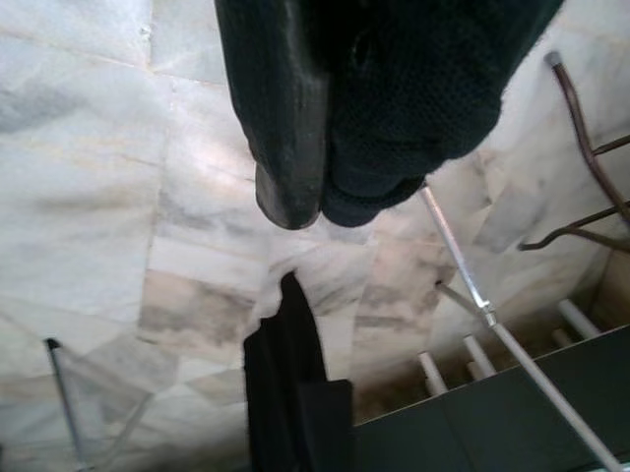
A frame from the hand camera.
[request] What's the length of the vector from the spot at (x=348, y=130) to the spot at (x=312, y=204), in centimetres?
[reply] 2.3 centimetres.
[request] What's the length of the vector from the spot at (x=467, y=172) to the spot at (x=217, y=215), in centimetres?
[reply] 61.5 centimetres.
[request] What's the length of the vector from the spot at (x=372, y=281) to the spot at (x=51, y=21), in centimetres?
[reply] 94.0 centimetres.
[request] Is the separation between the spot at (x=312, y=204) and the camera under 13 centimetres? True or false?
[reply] True.
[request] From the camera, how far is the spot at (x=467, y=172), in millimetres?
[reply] 968 millimetres.
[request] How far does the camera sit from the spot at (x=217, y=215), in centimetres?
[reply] 89.1 centimetres.
